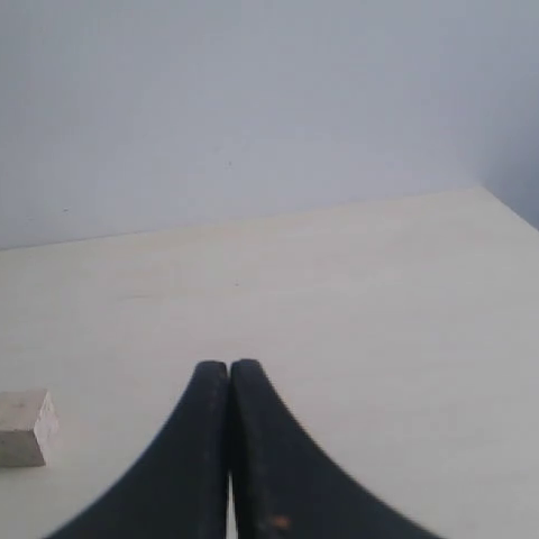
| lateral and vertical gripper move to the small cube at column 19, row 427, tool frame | left by 14.4 centimeters, down by 18.7 centimeters |
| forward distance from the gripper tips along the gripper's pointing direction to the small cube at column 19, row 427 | 23.1 centimeters |
